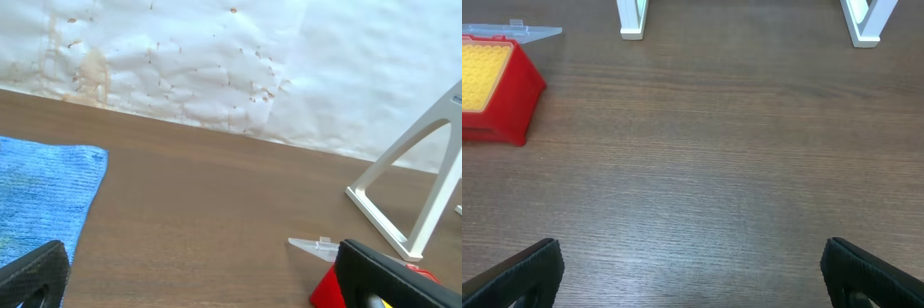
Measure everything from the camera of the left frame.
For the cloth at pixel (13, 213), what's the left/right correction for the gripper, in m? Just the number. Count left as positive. 0.207
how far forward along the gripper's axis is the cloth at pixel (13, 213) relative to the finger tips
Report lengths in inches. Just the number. 6.1
